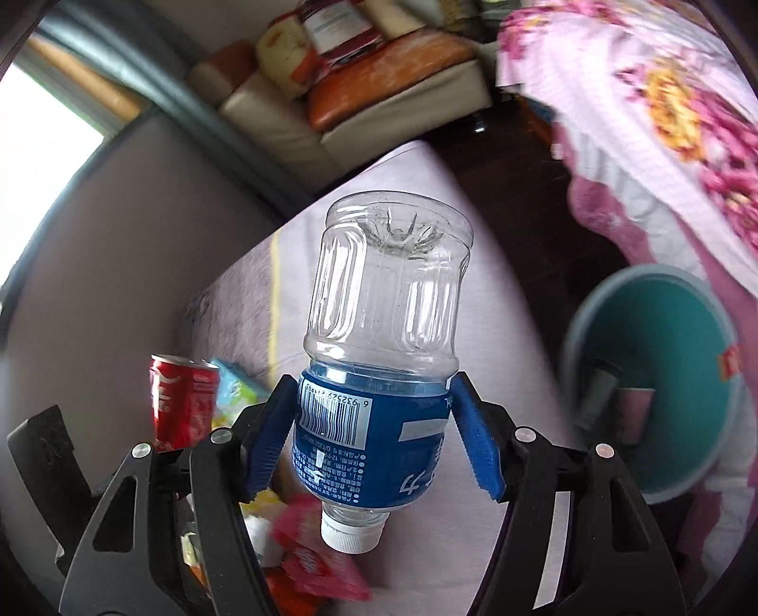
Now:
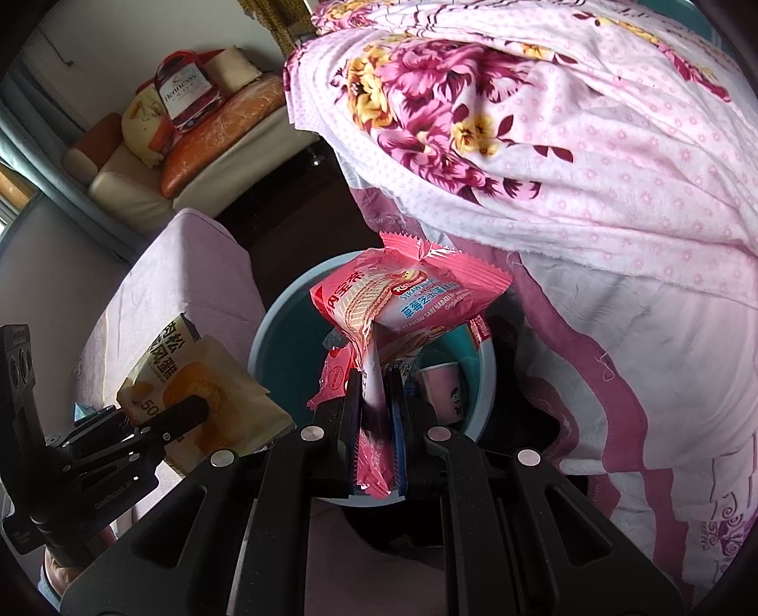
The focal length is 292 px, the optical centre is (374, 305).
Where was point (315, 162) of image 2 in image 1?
[477, 129]
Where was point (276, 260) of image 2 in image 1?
hidden
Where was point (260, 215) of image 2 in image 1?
hidden
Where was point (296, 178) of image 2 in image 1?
[456, 143]
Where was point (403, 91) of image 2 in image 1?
[723, 144]
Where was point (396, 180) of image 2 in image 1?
[684, 206]
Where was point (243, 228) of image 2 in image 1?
hidden
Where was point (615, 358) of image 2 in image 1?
out of view
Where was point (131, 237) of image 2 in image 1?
[269, 167]
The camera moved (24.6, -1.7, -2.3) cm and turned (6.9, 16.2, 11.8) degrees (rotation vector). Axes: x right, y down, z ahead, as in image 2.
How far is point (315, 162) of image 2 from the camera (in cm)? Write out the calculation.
Match in image 1: (477, 129)
Lens distortion: too large to triangulate
Depth by eye ≈ 118.7 cm
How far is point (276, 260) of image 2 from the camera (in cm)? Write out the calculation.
Match in image 1: hidden, so can't triangulate
Depth by eye ≈ 105.2 cm
